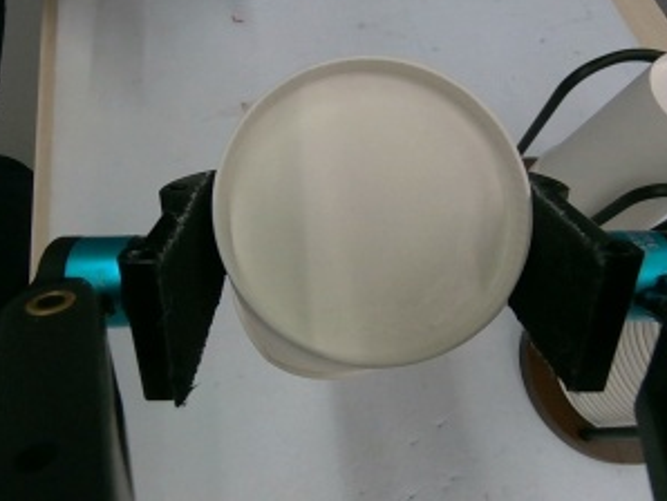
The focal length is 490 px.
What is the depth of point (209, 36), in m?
0.40
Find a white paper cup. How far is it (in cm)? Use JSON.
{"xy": [374, 193], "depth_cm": 10.0}
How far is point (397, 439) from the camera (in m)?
0.28
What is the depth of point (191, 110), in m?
0.37
